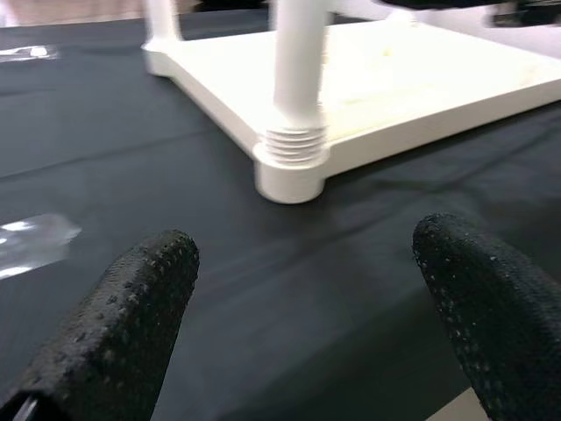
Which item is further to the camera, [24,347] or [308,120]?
[308,120]

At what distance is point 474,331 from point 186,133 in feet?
1.055

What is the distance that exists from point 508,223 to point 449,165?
0.259 feet

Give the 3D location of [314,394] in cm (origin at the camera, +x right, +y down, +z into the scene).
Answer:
(1.4, 8.5, 16.5)

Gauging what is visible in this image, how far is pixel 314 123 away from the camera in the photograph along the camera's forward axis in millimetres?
230

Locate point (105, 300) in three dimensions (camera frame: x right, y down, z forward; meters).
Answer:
(-0.032, 0.016, 0.064)

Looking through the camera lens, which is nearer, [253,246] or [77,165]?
[253,246]

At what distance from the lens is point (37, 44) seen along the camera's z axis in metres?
0.545

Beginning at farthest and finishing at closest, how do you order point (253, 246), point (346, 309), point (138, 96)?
1. point (138, 96)
2. point (253, 246)
3. point (346, 309)

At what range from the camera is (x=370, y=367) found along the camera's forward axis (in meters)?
0.176

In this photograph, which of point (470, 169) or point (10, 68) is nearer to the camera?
point (470, 169)

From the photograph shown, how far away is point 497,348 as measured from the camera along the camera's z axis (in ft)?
0.224

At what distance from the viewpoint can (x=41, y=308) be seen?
192mm

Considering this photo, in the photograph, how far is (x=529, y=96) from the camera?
39.7cm

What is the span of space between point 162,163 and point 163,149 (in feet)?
0.075

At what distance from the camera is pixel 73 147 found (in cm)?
31.9

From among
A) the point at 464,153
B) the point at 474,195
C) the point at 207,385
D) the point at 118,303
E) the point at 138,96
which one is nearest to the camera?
the point at 118,303

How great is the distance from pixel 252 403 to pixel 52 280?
0.137 m

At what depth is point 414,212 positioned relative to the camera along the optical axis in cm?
26.9

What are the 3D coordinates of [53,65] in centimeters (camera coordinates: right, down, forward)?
(-31.0, -19.7, 47.7)

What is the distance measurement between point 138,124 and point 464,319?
0.353m

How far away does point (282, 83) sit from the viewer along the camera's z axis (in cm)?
22.2

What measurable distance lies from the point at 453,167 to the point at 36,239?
1.086ft
